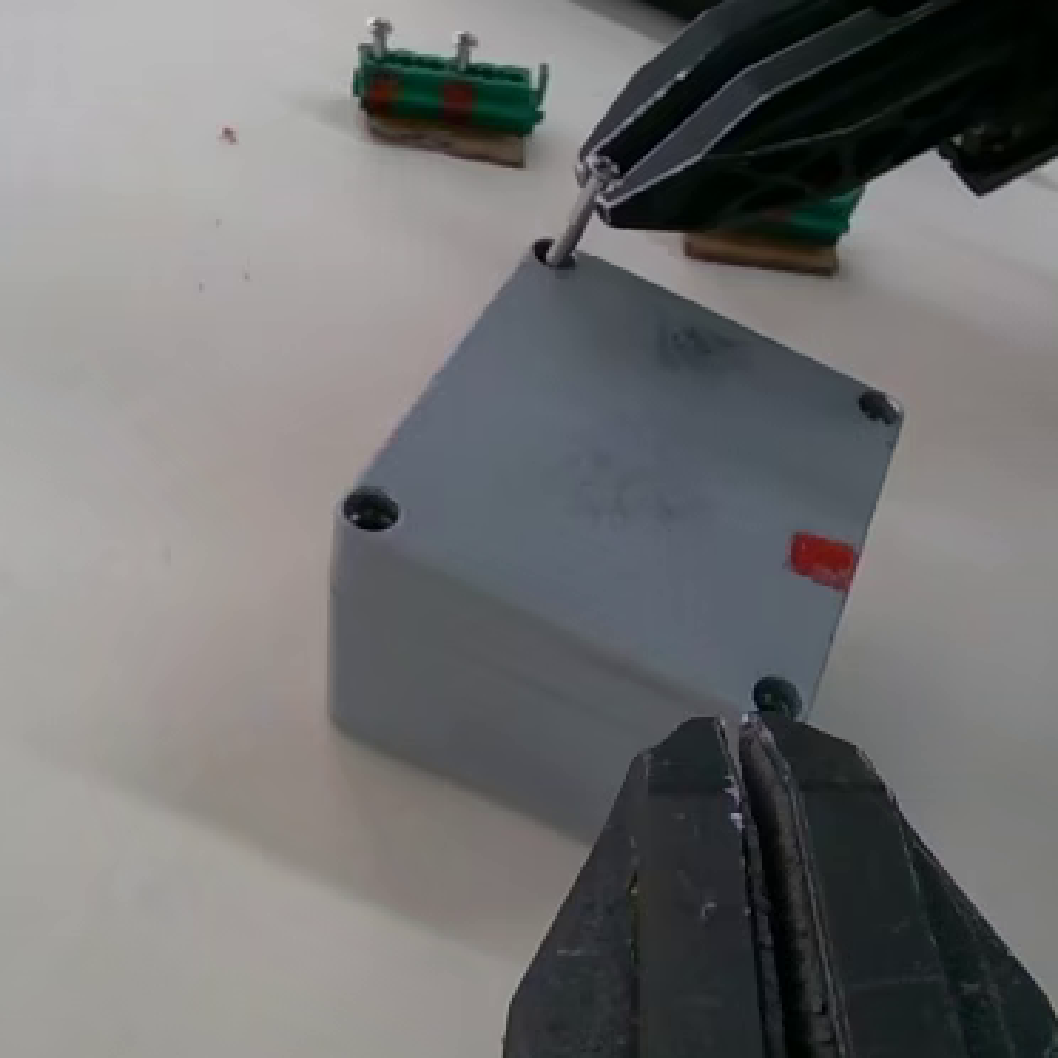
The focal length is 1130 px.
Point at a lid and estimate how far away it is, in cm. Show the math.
Location: (641, 453)
Opposite edges: (436, 381), (850, 576)
Apparent size = √((850 - 436)² + (576 - 381)²) = 458 px
True size ≈ 6.6 cm
Depth = focal length × true size / apparent size = 1130 × 6.6 / 458 = 16.3 cm
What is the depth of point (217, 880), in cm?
17.0
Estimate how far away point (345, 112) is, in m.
0.278
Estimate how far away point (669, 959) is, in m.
0.064
